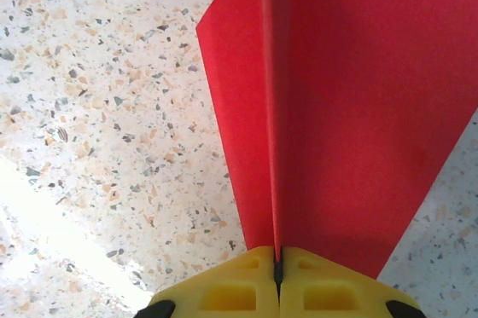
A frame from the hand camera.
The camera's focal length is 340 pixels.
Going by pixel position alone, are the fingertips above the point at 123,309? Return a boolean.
true

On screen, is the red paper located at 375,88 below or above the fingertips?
above

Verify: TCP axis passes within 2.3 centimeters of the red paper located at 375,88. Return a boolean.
false

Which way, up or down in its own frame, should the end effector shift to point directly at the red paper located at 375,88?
up

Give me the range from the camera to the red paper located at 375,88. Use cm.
about 11.1 centimeters

